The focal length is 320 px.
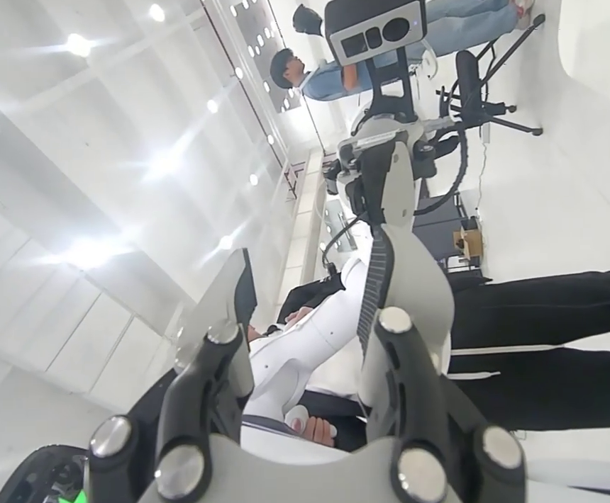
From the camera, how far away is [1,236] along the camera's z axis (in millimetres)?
3626

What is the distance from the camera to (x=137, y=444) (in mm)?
68

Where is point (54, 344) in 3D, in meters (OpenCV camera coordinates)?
(-3.116, 1.160, 3.931)

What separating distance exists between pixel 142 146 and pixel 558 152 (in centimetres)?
525.0

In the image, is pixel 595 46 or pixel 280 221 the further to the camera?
pixel 280 221

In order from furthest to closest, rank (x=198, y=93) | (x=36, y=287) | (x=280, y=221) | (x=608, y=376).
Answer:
(x=280, y=221)
(x=198, y=93)
(x=36, y=287)
(x=608, y=376)

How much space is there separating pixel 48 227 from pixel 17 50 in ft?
7.13

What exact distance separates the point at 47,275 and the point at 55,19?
11.301ft

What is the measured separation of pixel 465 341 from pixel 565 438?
215.8 cm

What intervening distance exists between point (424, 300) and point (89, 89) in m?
5.79

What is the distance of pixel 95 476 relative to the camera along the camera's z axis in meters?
0.06

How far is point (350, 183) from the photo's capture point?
22.6cm

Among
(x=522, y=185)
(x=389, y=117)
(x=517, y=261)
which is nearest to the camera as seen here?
(x=389, y=117)

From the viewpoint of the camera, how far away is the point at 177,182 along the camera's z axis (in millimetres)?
5436

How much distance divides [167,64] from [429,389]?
266.10 inches

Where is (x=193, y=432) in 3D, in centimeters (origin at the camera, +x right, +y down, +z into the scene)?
(-2.3, 3.7, 6.5)

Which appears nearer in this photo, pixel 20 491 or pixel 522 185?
pixel 20 491

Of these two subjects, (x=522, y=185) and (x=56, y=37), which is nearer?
(x=522, y=185)

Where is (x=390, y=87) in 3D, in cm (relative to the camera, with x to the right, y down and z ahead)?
(8.2, -15.7, 30.0)

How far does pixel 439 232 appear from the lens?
437.9cm

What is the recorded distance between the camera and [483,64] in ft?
8.18

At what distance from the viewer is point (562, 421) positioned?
718 millimetres

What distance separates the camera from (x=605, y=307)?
0.72 m
